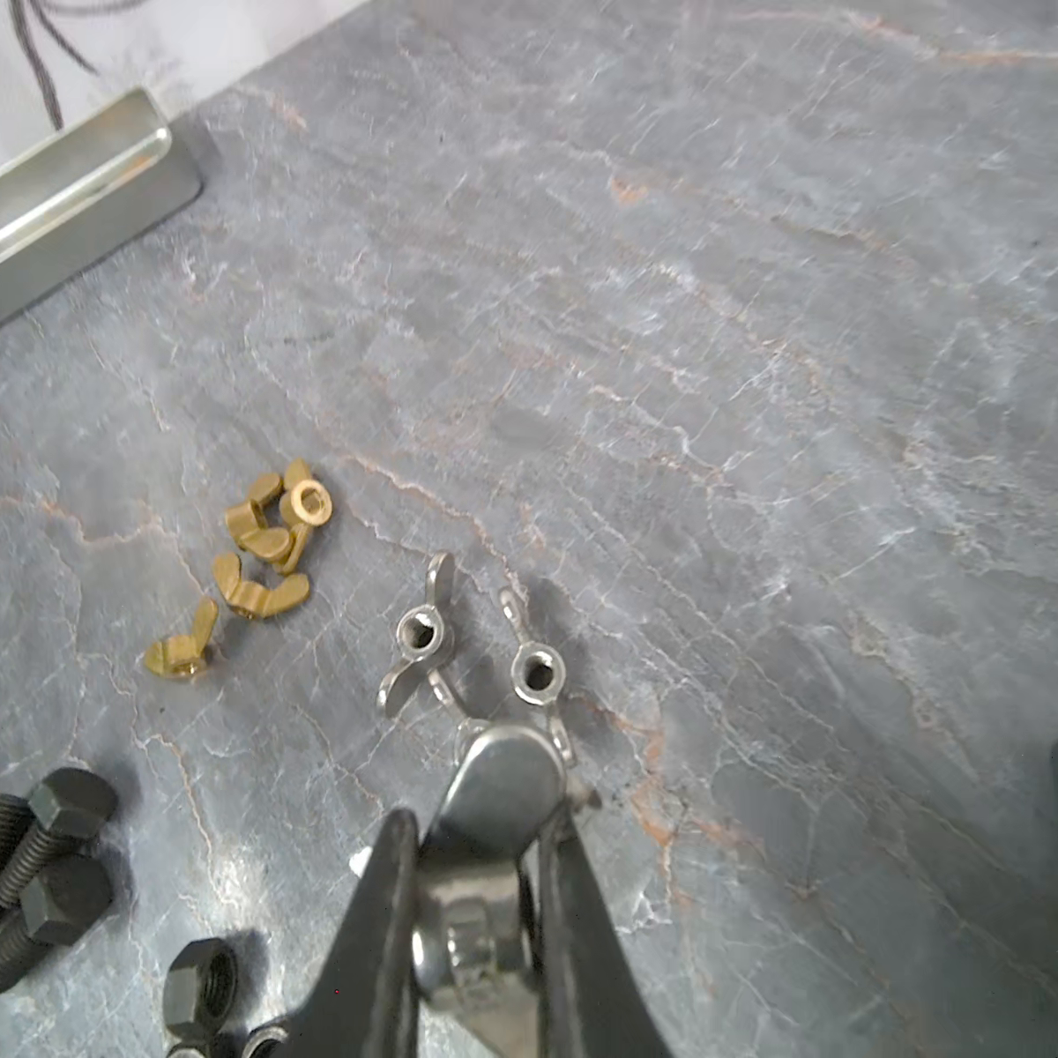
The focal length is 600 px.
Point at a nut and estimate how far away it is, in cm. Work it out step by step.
Pixel: (203, 975)
Endpoints: (164, 982), (235, 996)
Span in the image = sqrt((235 - 164)**2 + (996 - 982)**2) = 72 px
Physical span ~ 2.3 cm
Depth = focal length * physical span / span in the image = 600 * 2.3 / 72 = 19.2 cm
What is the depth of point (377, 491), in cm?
25.3
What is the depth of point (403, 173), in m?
0.33
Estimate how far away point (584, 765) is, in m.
0.19
